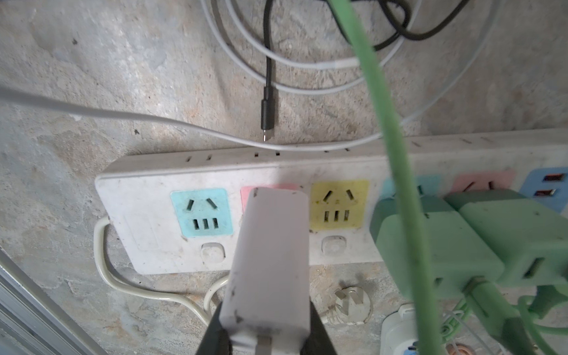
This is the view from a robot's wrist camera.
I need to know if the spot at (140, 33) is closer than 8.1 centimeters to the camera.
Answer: No.
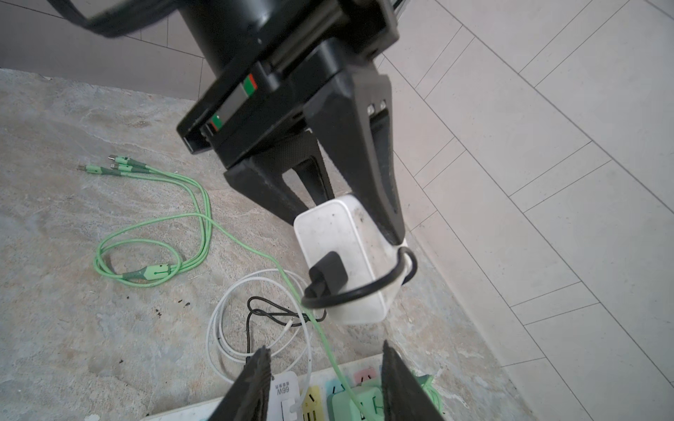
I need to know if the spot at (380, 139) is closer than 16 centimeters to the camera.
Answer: Yes.
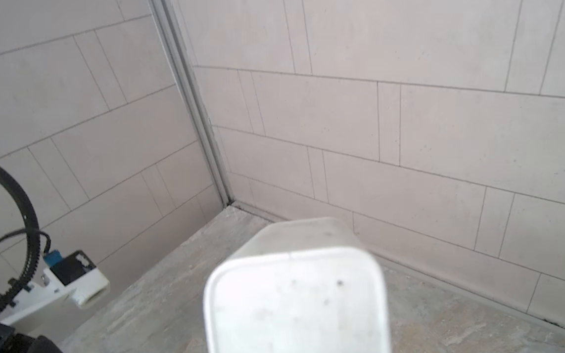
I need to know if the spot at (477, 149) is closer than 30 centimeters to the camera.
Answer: No.
